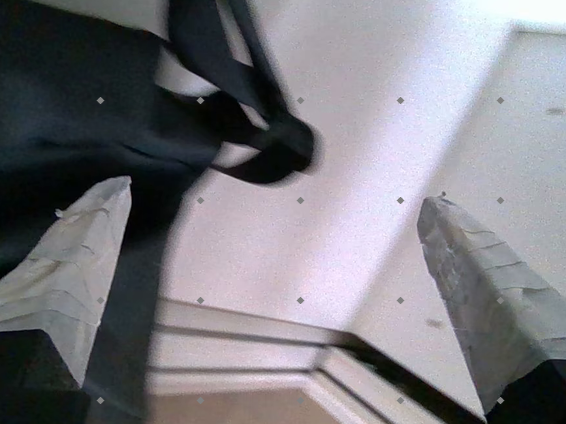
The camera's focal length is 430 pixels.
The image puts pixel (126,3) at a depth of 0.238 metres.
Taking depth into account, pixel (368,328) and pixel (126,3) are 0.527 metres apart.
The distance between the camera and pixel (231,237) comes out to 0.378 metres.
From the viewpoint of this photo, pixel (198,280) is 0.367 metres away.
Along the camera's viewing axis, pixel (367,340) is 0.620 metres out.
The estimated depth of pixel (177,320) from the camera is 0.367 metres.
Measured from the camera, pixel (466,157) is 0.637 metres away.
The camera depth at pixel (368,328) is 0.624 metres.
